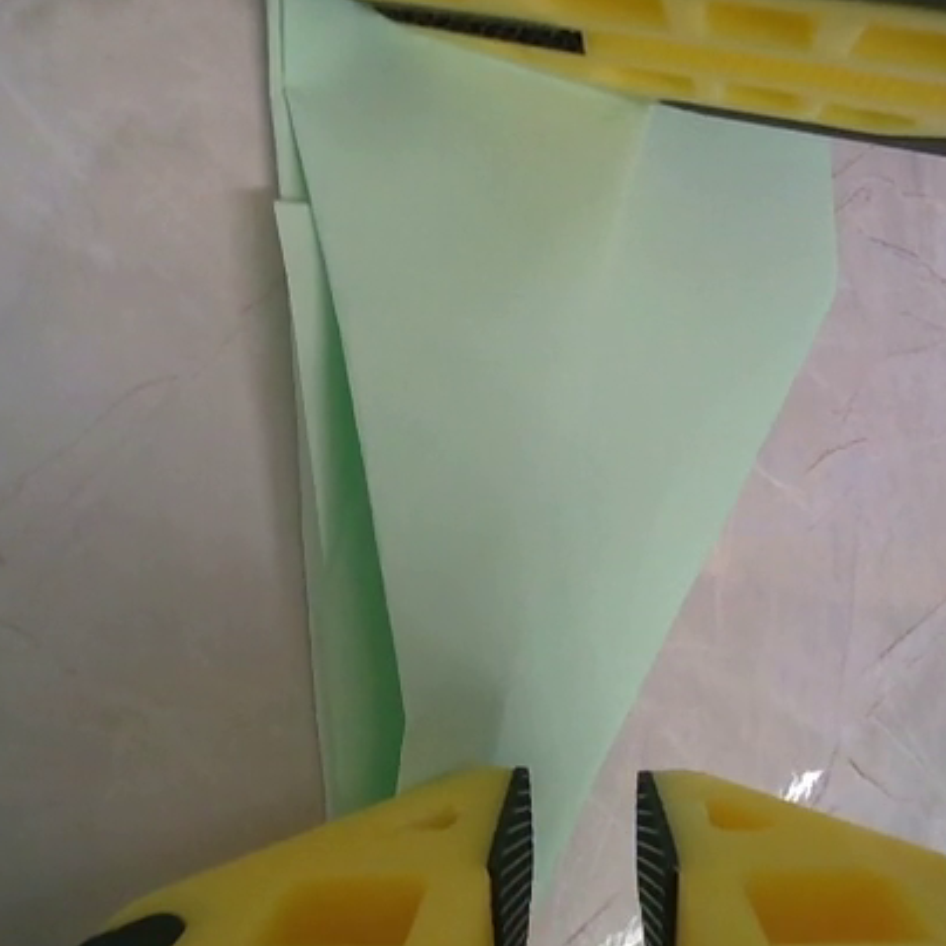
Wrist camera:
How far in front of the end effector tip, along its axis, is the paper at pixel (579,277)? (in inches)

around 1.5 in

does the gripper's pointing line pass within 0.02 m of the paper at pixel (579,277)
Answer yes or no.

no

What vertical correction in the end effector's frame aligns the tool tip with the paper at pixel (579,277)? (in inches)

up 1.8 in

